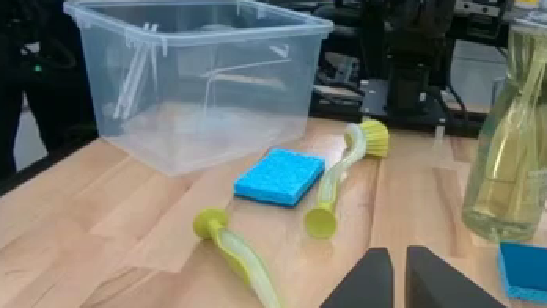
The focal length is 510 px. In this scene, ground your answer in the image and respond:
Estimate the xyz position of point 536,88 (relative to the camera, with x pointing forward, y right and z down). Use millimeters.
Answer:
(408, 223, -56)

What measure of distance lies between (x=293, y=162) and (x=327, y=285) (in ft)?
0.654

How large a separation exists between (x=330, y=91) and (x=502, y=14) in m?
0.321

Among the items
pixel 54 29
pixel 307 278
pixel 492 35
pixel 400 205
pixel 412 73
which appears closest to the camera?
pixel 307 278

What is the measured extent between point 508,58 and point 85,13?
0.395 m

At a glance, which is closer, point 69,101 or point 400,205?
point 400,205

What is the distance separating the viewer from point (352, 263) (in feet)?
1.344

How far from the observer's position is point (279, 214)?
19.00 inches

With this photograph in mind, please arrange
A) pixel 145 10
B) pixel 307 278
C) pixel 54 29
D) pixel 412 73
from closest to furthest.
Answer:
pixel 307 278, pixel 145 10, pixel 412 73, pixel 54 29

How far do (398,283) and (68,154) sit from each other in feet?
1.855

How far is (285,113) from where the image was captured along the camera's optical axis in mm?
626

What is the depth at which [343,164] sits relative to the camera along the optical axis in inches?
22.20

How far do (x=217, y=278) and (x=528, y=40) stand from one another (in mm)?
313

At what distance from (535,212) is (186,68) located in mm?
351

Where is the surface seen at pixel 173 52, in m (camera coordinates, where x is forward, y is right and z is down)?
(0.481, -0.087, -0.090)

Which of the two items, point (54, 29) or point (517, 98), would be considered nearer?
point (517, 98)

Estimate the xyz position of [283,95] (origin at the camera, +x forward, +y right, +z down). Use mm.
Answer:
(608, 14, -69)

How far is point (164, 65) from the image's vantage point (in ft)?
1.578

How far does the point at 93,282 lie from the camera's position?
0.382m

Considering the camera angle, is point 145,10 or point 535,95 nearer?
point 535,95

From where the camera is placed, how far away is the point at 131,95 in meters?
0.536

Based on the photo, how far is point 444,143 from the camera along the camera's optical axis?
2.245 ft

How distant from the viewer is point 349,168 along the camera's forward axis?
0.588 meters
